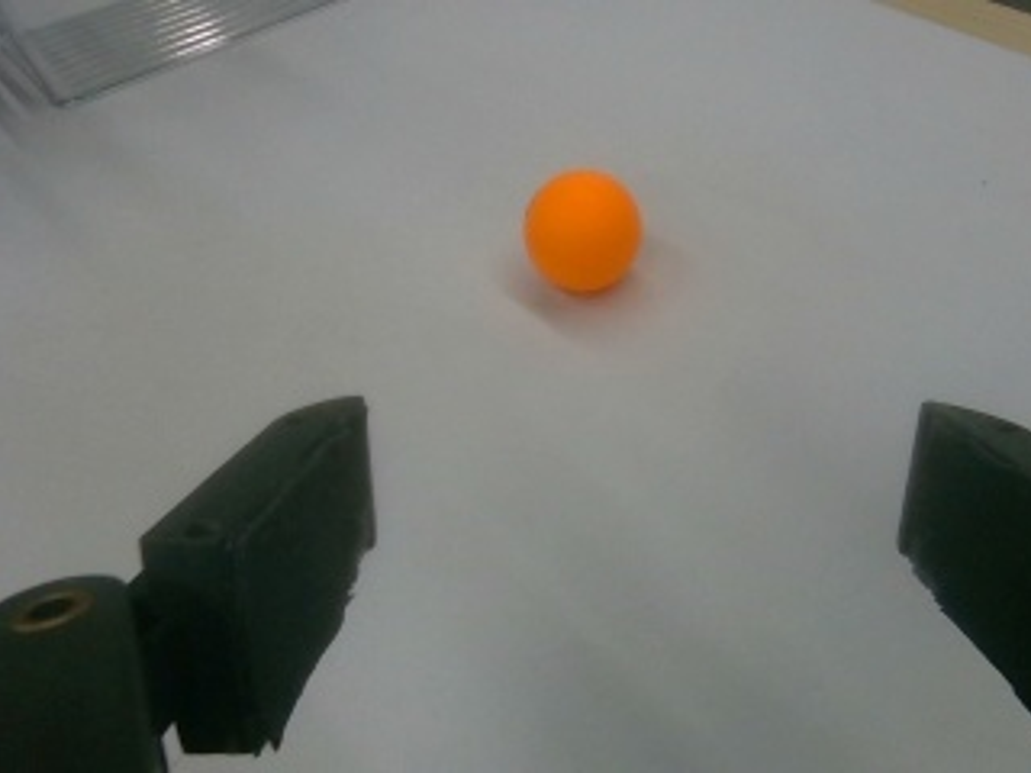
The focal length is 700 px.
The span of the orange ball from edge to edge is 0.04 m.
